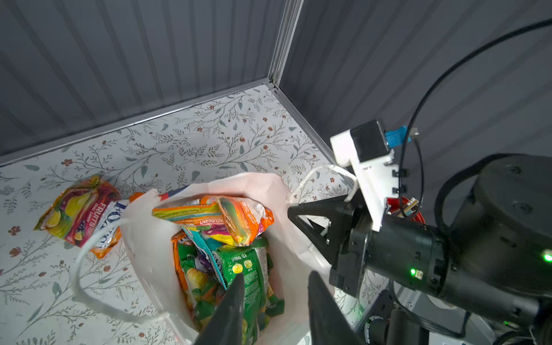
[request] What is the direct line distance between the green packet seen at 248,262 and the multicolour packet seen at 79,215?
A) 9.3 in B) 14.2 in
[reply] B) 14.2 in
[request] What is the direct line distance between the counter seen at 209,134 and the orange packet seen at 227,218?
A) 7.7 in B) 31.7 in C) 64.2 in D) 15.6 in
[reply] D) 15.6 in
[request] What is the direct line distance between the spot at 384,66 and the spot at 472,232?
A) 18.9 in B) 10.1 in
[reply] A) 18.9 in
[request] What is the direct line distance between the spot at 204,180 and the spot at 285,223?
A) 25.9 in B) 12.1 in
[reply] B) 12.1 in
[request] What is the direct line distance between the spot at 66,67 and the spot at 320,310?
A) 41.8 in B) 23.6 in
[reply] B) 23.6 in
